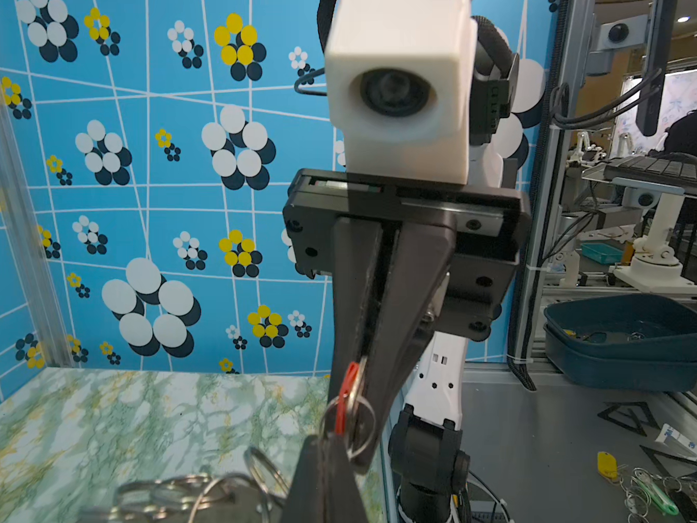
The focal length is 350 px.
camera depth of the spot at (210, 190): 66.5 cm
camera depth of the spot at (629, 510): 49.7 cm
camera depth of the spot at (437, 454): 39.9 cm
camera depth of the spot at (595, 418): 64.5 cm
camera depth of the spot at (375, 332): 12.1 cm
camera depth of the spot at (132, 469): 51.2 cm
